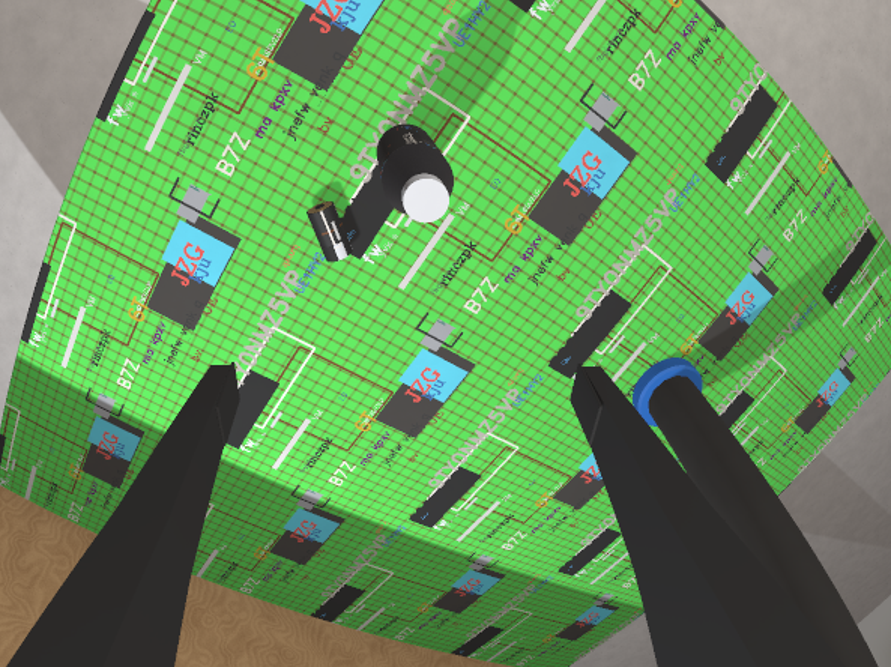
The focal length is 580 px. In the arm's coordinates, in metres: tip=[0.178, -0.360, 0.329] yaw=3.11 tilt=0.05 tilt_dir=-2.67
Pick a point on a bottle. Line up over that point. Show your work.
Bottle: at (413, 173)
Where the gripper would land: (369, 139)
Gap right in the image ≈ 0.026 m
Gap up in the image ≈ 0.002 m
Image right, in the arm's axes = (cos(yaw), sin(yaw)) = (cos(3.11), sin(3.11)) = (-1.000, 0.032)
Image up, in the arm's axes = (-sin(yaw), cos(yaw)) = (-0.032, -1.000)
Move = gap right × image right + gap up × image up = 0.026 × (-1.000, 0.032) + 0.002 × (-0.032, -1.000) = (-0.026, -0.001) m
Target = tip + move = (0.178, -0.360) + (-0.026, -0.001) = (0.152, -0.361) m
Distance to move = √((-0.026)² + (-0.001)²) = 0.026 m
Lined up before moving (within 0.02 m)? 0.026 ≥ 0.02, so no
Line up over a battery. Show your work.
Battery: at (329, 232)
Where the gripper would land: (369, 139)
Gap right in the image ≈ -0.037 m
Gap up in the image ≈ -0.078 m
Image right, in the arm's axes = (cos(yaw), sin(yaw)) = (cos(3.11), sin(3.11)) = (-1.000, 0.032)
Image up, in the arm's axes = (-sin(yaw), cos(yaw)) = (-0.032, -1.000)
Move = gap right × image right + gap up × image up = -0.037 × (-1.000, 0.032) + (-0.078) × (-0.032, -1.000) = (0.039, 0.077) m
Target = tip + move = (0.178, -0.360) + (0.039, 0.077) = (0.217, -0.283) m
Distance to move = √(0.039² + 0.077²) = 0.086 m
Lined up before moving (within 0.02 m)? 0.086 ≥ 0.02, so no
